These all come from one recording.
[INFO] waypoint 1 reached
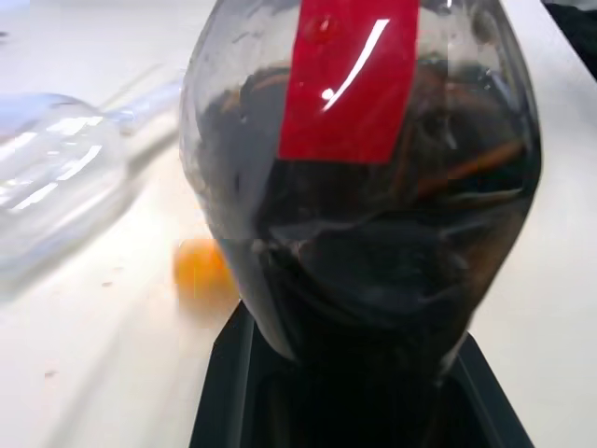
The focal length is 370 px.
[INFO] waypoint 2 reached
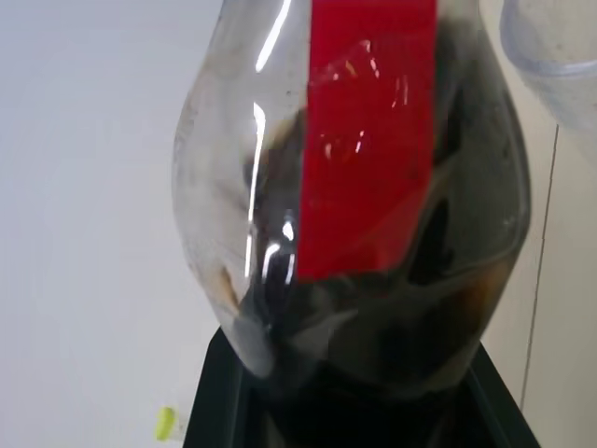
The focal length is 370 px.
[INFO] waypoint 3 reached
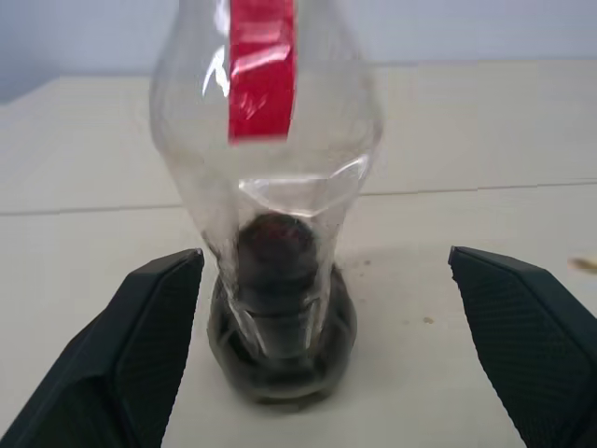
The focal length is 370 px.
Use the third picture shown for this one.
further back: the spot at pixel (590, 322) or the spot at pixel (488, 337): the spot at pixel (488, 337)
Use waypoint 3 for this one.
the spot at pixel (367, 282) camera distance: 18 cm
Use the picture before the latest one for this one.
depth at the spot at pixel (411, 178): 8 cm
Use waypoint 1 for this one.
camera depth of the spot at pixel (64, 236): 20 cm
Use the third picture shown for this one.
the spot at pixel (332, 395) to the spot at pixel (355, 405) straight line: 1 cm
